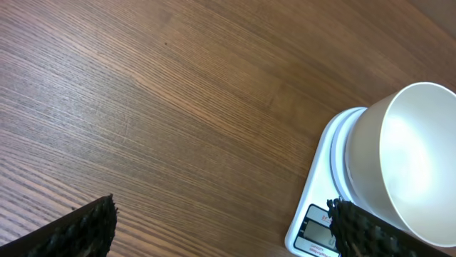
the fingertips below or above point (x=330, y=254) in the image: above
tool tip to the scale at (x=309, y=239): 22.4 centimetres
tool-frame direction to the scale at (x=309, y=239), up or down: down
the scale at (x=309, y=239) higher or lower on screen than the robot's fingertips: lower
